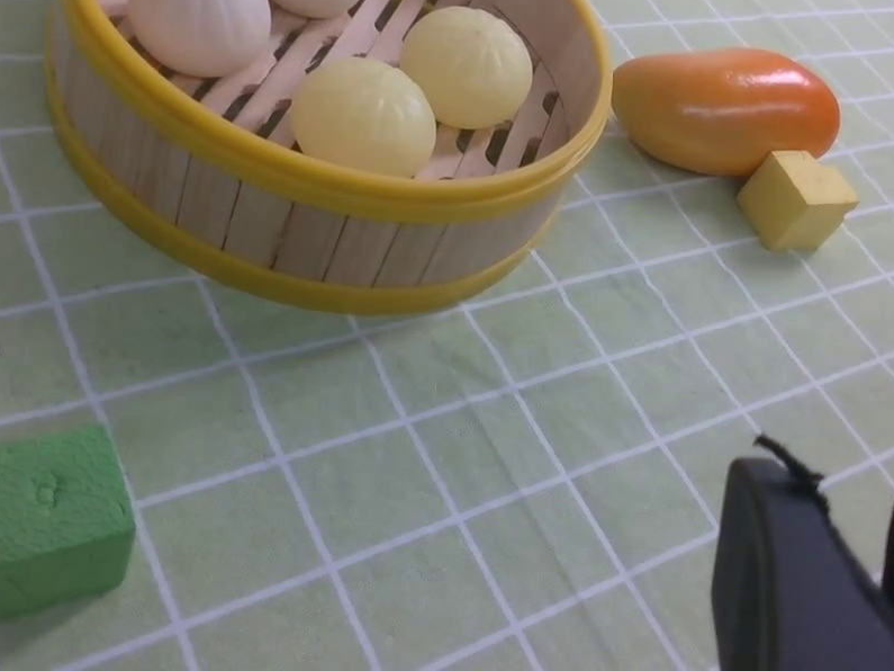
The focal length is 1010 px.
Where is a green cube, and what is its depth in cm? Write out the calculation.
Position in the image: (48, 503)
Endpoints: (33, 439), (67, 600)
Span in pixels = √((67 − 33)² + (600 − 439)²) = 165 px
Real span ≈ 4.5 cm
Depth = focal length × real span ÷ span in pixels = 1010 × 4.5 ÷ 165 = 27.5 cm
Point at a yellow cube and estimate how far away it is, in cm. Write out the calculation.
Position in the image: (798, 199)
Endpoints: (760, 167), (829, 236)
Span in pixels = √((829 − 760)² + (236 − 167)²) = 98 px
Real span ≈ 5.0 cm
Depth = focal length × real span ÷ span in pixels = 1010 × 5.0 ÷ 98 = 51.5 cm
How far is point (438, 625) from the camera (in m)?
0.314
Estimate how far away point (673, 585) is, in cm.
35.5
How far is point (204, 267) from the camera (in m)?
0.364
